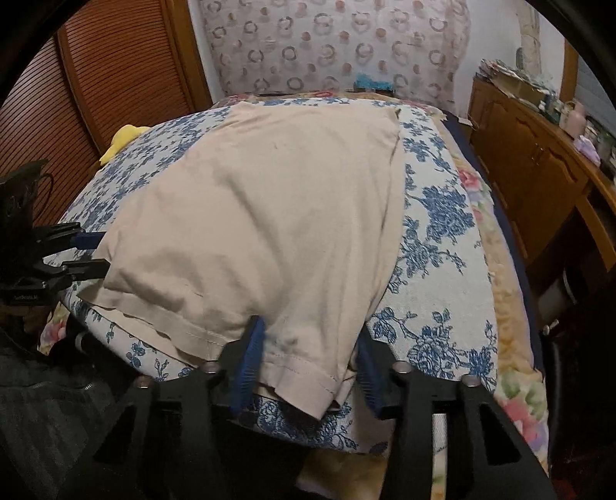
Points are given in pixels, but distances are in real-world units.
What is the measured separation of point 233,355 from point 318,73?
222.6 cm

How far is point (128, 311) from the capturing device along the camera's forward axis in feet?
0.482

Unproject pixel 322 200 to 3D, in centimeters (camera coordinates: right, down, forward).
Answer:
(1.1, -4.4, 16.3)

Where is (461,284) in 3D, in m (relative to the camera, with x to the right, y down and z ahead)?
(0.103, 0.014, 0.134)

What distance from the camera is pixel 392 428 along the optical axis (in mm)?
96

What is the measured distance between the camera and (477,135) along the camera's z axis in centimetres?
133.5

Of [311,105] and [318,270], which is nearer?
[318,270]

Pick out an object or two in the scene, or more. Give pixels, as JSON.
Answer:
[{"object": "louvred wooden door", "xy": [96, 96]}, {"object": "patterned headboard", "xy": [330, 46]}]

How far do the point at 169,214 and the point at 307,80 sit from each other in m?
2.141

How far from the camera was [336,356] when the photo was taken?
0.104 m

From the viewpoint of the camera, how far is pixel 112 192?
26.9cm

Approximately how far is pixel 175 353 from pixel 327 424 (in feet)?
0.335

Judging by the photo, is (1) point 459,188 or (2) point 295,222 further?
(1) point 459,188

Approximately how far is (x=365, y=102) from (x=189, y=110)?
53.15 inches

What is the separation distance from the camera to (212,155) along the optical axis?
0.235 meters

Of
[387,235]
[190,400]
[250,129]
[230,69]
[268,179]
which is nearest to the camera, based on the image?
[190,400]

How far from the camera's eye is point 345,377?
0.108m

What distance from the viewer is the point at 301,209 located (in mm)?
160
